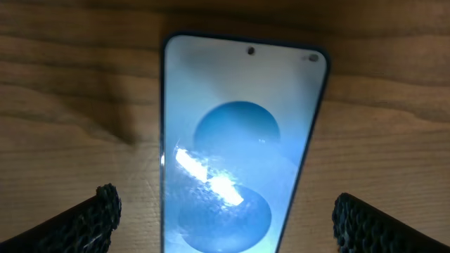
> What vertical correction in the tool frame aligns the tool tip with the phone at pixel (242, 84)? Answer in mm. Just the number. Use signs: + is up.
44
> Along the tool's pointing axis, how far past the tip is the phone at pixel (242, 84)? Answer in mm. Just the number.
30
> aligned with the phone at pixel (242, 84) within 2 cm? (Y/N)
N
